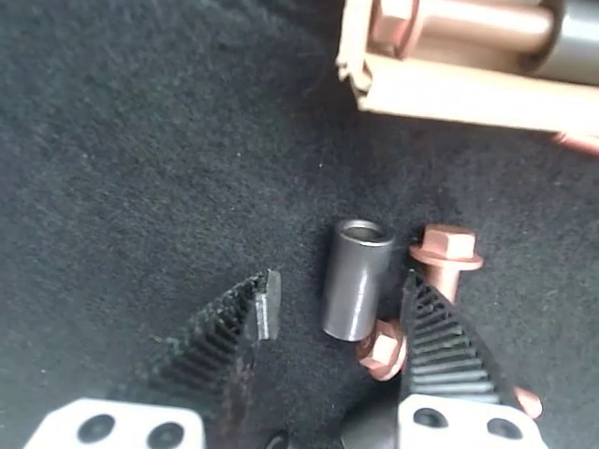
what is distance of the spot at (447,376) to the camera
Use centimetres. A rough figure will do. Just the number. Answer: 9
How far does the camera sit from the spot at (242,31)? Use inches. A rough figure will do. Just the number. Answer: 4
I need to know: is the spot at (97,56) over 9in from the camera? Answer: No
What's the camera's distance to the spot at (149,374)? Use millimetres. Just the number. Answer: 87
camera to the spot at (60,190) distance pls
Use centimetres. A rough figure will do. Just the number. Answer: 13
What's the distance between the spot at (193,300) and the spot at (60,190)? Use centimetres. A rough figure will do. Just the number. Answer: 5
